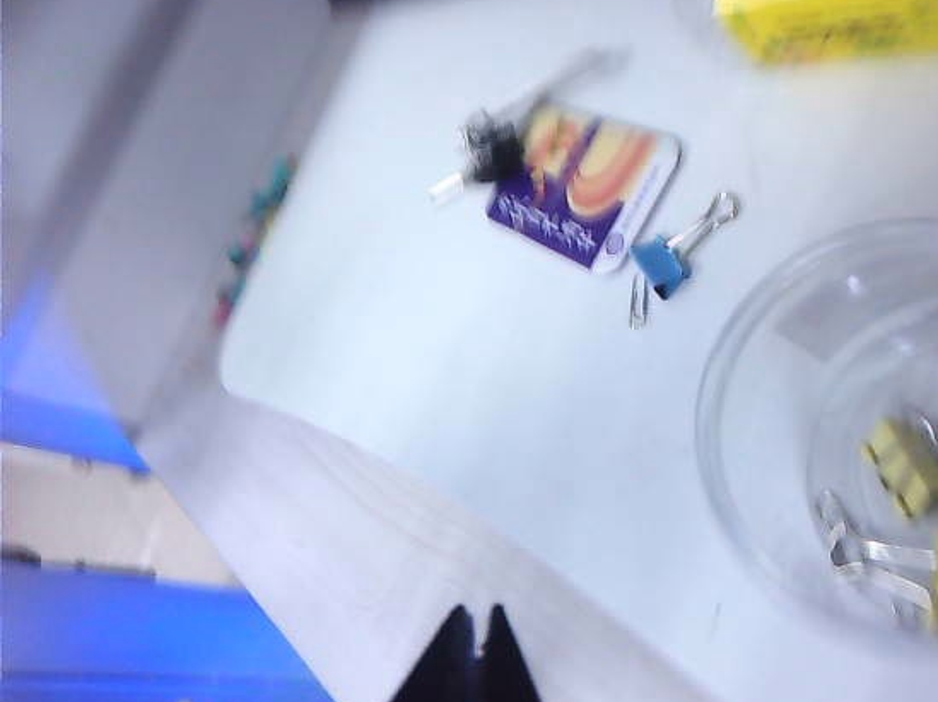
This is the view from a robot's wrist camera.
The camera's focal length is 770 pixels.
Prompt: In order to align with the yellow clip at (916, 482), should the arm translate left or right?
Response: right

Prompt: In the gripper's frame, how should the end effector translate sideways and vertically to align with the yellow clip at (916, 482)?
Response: 4.3 inches right, then 3.0 inches down

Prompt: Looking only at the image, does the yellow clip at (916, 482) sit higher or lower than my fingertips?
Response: higher

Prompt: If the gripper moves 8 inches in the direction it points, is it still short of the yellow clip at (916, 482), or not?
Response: no

